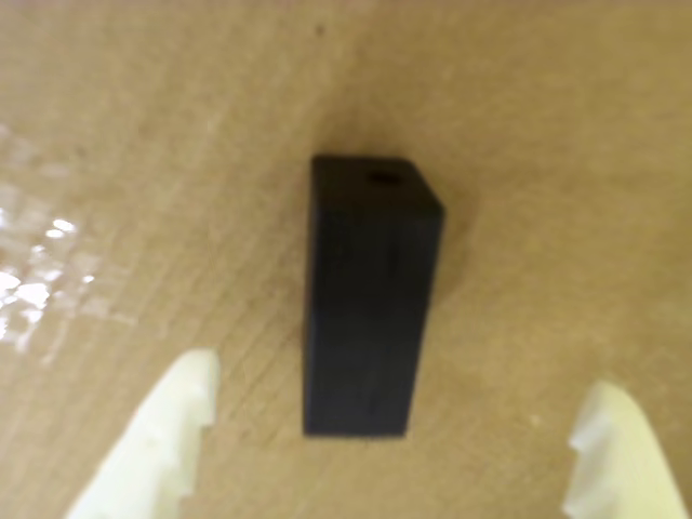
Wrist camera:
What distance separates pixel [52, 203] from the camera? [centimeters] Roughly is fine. 15 centimeters.
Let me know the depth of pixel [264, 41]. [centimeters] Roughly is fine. 14 centimeters.
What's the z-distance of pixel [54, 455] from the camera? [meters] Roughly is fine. 0.17 meters.
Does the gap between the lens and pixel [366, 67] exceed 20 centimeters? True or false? False.
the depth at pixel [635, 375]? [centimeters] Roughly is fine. 18 centimeters.
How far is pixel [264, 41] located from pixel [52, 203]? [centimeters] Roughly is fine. 4 centimeters.
